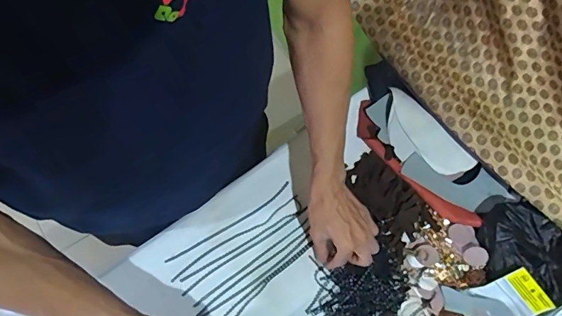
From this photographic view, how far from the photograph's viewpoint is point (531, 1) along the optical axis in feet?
1.932

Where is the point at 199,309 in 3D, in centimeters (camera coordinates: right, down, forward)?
(-12.6, 23.4, 65.4)

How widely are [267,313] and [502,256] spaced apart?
36.3cm

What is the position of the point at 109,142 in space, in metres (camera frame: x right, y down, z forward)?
(-0.149, -0.014, 0.368)

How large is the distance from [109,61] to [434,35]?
598 millimetres

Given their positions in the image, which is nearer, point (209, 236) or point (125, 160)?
point (125, 160)

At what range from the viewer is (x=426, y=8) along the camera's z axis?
73.2cm

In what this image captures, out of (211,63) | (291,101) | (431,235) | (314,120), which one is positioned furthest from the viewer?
(291,101)

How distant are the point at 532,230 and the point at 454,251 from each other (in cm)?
11.5

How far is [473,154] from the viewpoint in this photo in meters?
0.694

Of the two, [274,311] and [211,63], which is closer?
[211,63]

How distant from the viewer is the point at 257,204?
0.698 m

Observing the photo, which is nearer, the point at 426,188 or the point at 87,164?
the point at 87,164

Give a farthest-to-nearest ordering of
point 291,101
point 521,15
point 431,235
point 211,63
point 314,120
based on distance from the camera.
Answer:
point 291,101
point 431,235
point 521,15
point 314,120
point 211,63

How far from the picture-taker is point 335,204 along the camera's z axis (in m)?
0.582

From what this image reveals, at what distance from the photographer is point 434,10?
0.728m

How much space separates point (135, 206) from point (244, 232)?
0.212m

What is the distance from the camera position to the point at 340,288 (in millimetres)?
659

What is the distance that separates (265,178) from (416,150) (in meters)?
0.259

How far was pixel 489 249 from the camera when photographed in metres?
0.643

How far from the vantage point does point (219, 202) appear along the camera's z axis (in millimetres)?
698

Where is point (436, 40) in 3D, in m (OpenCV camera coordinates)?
(0.266, -0.202, 0.724)

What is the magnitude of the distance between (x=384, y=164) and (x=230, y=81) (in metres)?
0.398
